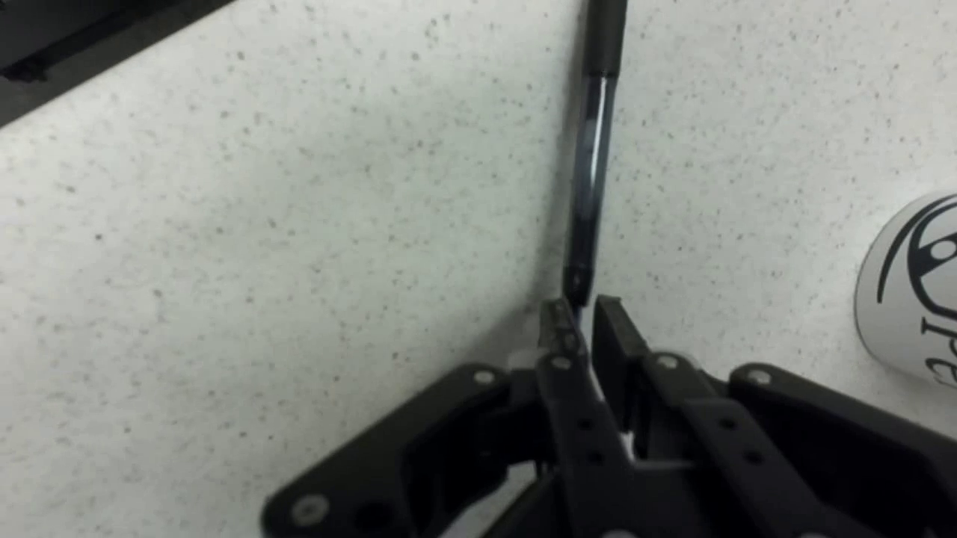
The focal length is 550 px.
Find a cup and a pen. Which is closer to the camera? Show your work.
Cup: pixel (905, 300), depth ≈ 21.3 cm
Pen: pixel (599, 109), depth ≈ 17.1 cm
Compare the depths: 17.1 < 21.3
Closer to the camera: pen
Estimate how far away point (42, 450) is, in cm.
16.1
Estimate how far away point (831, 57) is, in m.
0.202
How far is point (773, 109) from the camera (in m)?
0.201
